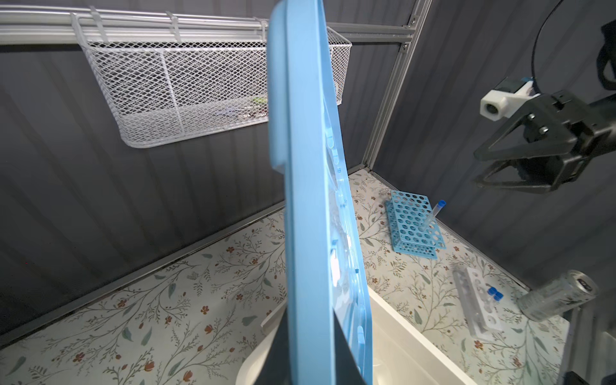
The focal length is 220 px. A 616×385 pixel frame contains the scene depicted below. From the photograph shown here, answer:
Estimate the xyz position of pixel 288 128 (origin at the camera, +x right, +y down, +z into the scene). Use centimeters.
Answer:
(-0.6, -1.7, 6.1)

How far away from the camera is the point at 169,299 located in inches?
19.00

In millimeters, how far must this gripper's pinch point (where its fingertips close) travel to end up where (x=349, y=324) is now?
105

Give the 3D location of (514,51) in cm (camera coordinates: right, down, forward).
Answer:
(50.0, -32.1, 52.3)

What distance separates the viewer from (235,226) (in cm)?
65.3

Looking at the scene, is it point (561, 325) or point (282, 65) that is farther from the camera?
point (561, 325)

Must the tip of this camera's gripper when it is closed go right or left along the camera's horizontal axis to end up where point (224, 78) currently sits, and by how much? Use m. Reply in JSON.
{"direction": "left", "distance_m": 0.132}

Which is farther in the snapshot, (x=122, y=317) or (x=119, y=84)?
(x=122, y=317)

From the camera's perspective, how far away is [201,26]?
1.110 ft

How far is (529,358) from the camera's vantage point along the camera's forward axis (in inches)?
19.09

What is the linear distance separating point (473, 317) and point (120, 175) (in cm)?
81.7

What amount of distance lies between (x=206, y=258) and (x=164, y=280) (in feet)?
0.320

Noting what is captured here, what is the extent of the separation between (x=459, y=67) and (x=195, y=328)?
91.1 cm

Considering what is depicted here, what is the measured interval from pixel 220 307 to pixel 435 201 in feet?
2.533

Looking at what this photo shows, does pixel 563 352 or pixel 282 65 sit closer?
pixel 282 65

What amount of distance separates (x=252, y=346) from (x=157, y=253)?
1.085ft

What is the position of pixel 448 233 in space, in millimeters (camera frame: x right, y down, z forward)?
(466, 126, 719)

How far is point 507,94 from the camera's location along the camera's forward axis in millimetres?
303

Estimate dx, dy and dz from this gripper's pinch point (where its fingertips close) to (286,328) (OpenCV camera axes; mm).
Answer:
(-6, -14, -31)

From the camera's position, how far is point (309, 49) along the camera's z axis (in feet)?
0.199

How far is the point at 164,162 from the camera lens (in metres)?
0.437

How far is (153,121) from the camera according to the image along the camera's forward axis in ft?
0.941

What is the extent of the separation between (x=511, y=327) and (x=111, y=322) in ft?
2.960

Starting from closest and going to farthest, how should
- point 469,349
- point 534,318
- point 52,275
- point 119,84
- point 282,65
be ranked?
point 282,65 < point 119,84 < point 52,275 < point 469,349 < point 534,318

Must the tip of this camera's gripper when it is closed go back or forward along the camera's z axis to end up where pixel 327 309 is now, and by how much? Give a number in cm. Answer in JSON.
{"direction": "back", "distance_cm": 3.9}

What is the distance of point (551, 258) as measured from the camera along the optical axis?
1.962 ft

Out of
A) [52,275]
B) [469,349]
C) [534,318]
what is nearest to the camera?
[52,275]
